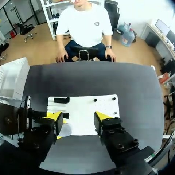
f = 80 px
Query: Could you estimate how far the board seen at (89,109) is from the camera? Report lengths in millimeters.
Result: 295 mm
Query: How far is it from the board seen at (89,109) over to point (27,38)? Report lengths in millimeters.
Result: 3175 mm
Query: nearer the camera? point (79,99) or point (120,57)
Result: Point (79,99)
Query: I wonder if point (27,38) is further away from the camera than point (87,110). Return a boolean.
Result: True
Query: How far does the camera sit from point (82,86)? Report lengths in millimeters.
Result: 336 mm
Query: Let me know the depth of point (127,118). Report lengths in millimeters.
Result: 288 mm
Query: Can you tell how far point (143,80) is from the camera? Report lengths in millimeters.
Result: 357 mm
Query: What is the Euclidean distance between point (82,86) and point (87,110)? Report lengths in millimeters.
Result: 104 mm
